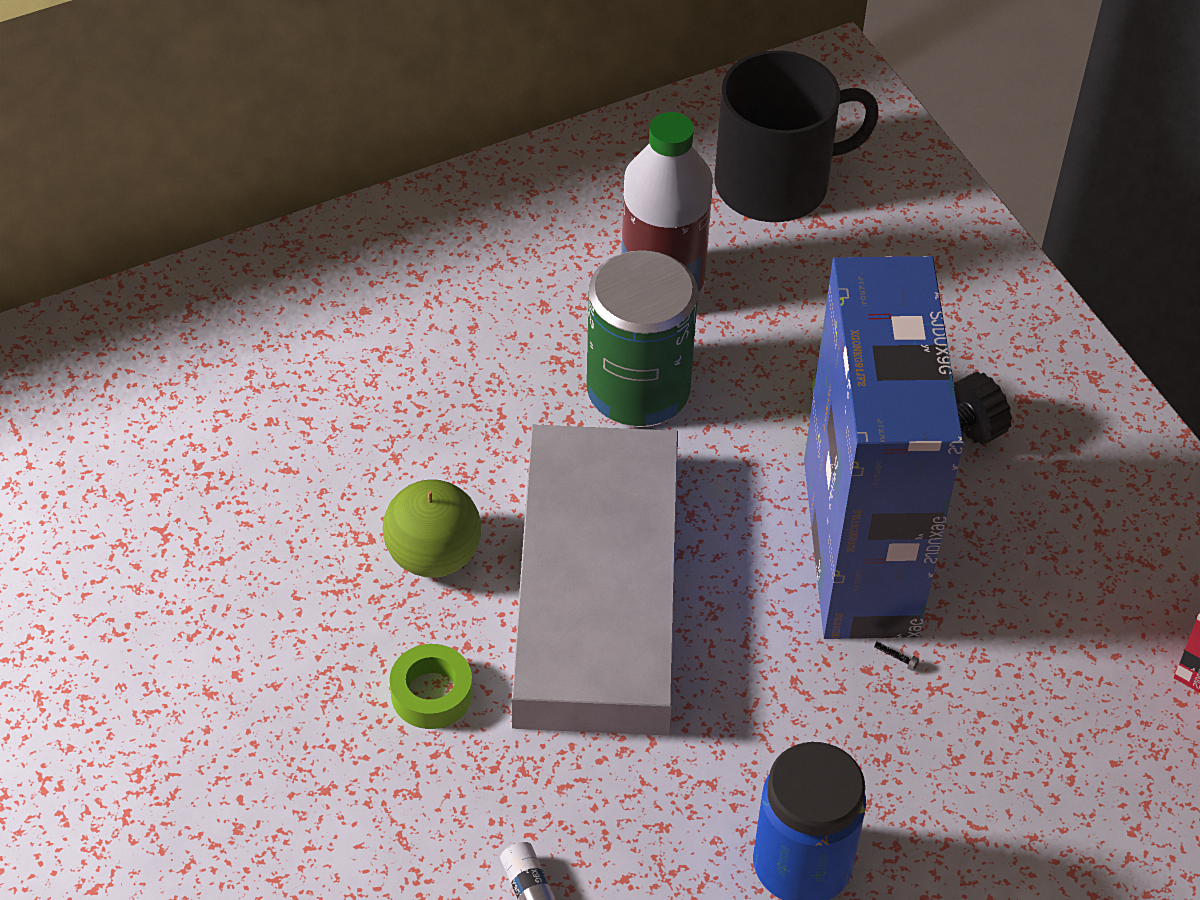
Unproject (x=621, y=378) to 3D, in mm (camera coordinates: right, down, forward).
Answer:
(15, -49, 1631)

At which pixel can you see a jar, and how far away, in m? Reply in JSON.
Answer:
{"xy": [809, 822], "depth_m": 1.371}

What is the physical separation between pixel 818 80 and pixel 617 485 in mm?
381

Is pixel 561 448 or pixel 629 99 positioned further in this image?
pixel 629 99

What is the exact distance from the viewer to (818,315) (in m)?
1.741

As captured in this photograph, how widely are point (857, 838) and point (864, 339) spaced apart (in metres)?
0.300

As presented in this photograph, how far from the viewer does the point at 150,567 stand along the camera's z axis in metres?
1.593

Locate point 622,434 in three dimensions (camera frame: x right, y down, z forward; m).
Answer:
(0.015, -0.011, 1.624)

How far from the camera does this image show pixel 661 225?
65.25 inches

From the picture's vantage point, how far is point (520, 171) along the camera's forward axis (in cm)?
182.5

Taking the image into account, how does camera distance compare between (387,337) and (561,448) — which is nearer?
(561,448)

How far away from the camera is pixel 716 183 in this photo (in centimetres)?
181.4

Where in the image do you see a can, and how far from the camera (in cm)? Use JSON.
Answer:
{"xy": [641, 337], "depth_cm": 159.3}

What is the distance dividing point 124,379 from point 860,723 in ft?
1.894

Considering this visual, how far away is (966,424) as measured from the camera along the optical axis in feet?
5.403

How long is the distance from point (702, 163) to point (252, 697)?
0.480m

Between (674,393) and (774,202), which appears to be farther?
(774,202)

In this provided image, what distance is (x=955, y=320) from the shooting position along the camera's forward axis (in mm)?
1741

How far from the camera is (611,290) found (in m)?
1.606
